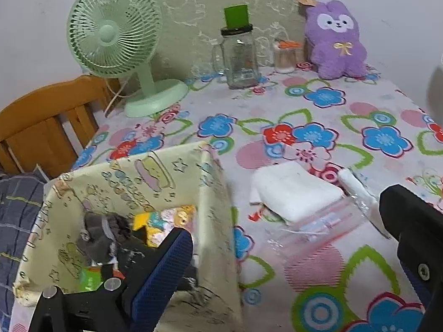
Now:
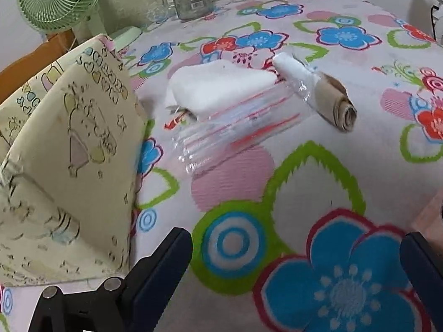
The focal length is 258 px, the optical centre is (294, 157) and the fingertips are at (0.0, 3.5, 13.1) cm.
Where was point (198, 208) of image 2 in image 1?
[293, 290]
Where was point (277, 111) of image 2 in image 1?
[345, 222]
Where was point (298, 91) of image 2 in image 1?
[360, 207]
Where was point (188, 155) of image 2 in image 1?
[285, 253]
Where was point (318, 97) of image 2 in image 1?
[372, 212]
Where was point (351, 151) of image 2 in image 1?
[392, 253]
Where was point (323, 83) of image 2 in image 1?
[378, 204]
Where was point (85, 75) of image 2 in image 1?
[213, 195]
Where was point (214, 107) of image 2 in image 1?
[303, 218]
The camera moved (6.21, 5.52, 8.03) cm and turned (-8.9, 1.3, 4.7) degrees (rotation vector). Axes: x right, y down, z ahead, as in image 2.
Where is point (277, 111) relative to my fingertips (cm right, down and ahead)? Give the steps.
Same point in image 1: (345, 222)
Lens distortion: small
With the camera's turn undone = (345, 222) rotated by (8.9, -1.3, -4.7) degrees = (341, 177)
Shift in y = 177 - 111 = 66 px
Pixels from centre = 177 - 157 = 20 px
Depth = (focal length * move down - pixels from centre * move ahead) / shift = (258 * 5.52 - 20 * 8.03) / 66 = (1424.16 - 160.6) / 66 = 1263.56 / 66 = 19.1 cm
Right of the camera = (x - centre x) * depth / focal length = (277 - 294) * 19.1 / 258 = -1.3 cm
Down from the camera = (y - centre y) * depth / focal length = (111 - 157) * 19.1 / 258 = -3.4 cm
Offset = (right, down, depth) - fingertips = (-1.3, -3.4, 19.1) - (0.0, 3.5, 13.1) = (-1.3, -6.9, 6.0) cm
Would the fingertips close on that exact spot? no
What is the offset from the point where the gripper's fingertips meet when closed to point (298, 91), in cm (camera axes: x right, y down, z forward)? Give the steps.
Same point in image 1: (360, 207)
Lens distortion: small
With the camera's turn undone = (360, 207) rotated by (8.9, -1.3, -4.7) degrees = (355, 161)
Shift in y = 161 - 91 = 70 px
Pixels from centre = 161 - 157 = 4 px
Depth = (focal length * move down - pixels from centre * move ahead) / shift = (258 * 5.52 - 4 * 8.03) / 70 = (1424.16 - 32.12) / 70 = 1392.04 / 70 = 19.9 cm
Right of the camera = (x - centre x) * depth / focal length = (298 - 294) * 19.9 / 258 = 0.3 cm
Down from the camera = (y - centre y) * depth / focal length = (91 - 157) * 19.9 / 258 = -5.1 cm
Offset = (right, down, depth) - fingertips = (0.3, -5.1, 19.9) - (0.0, 3.5, 13.1) = (0.3, -8.6, 6.8) cm
Would the fingertips close on that exact spot? no
